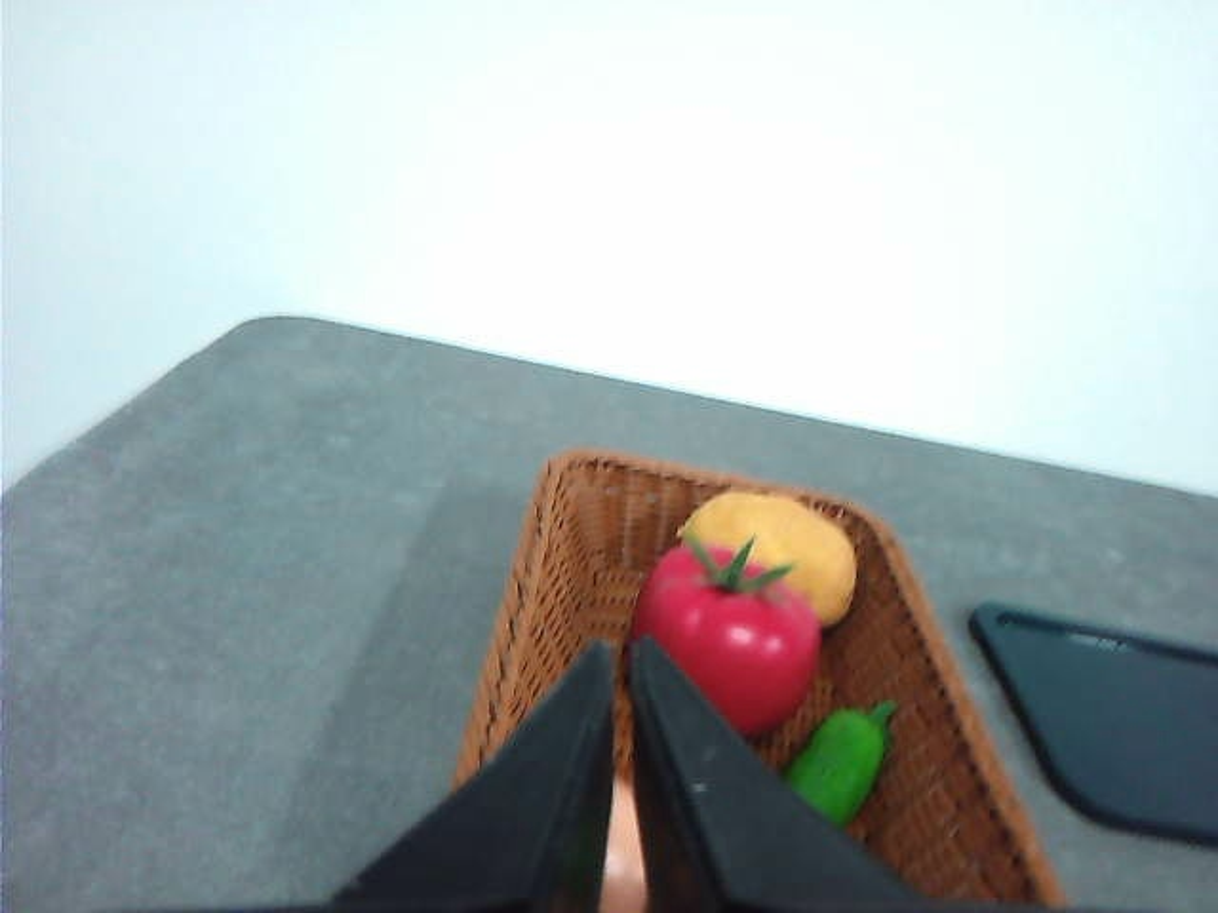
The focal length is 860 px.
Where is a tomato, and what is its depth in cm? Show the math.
Pixel: (720, 613)
Opposite edges: (660, 561), (805, 690)
Span in the image = sqrt((805 - 660)^2 + (690 - 561)^2) = 194 px
True span: about 7.9 cm
Depth = focal length * true span / span in the image = 860 * 7.9 / 194 = 35.0 cm
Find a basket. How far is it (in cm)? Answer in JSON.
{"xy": [944, 818], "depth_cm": 31.8}
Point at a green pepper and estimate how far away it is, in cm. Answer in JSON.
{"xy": [834, 771], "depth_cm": 33.3}
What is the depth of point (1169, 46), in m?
0.636
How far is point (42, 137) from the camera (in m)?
0.668
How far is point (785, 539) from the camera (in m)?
0.428
